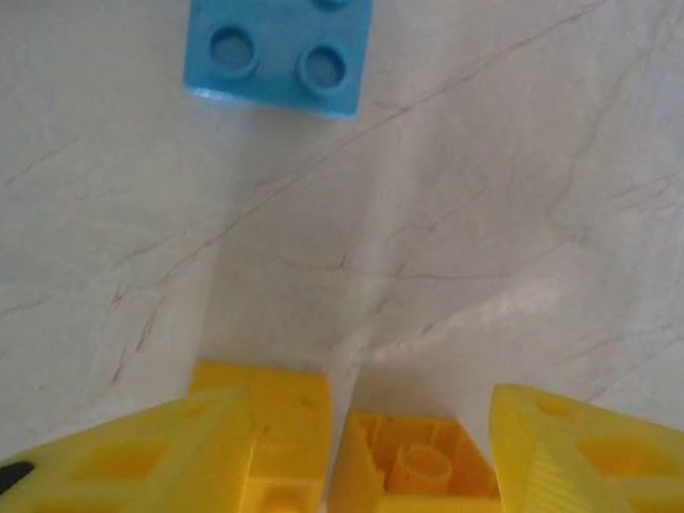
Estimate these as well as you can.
1. Shift needed to aim at the blue lego, excluding any forward motion? Give it in centimetres. Round it. Leave out the unit. Count left and down as positive.
(2, -7)
